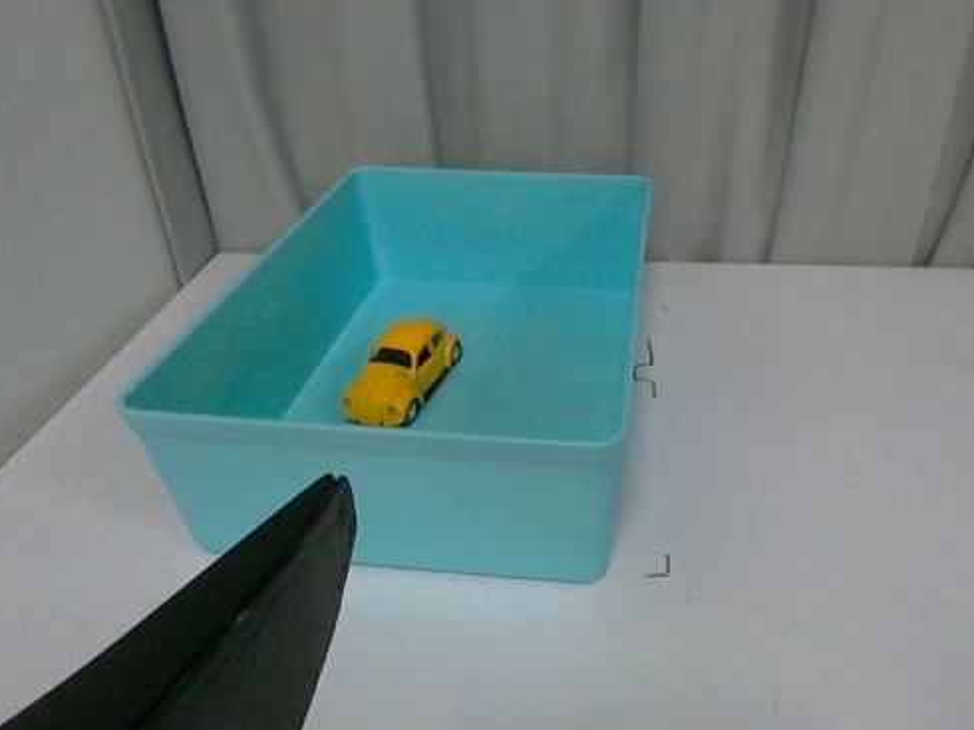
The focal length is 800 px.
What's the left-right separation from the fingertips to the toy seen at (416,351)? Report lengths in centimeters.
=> For the toy seen at (416,351): 11.5 centimeters left.
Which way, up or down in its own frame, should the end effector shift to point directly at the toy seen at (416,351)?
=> Go down.
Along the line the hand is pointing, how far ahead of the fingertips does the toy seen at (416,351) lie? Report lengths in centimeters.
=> Looks like 33.7 centimeters.
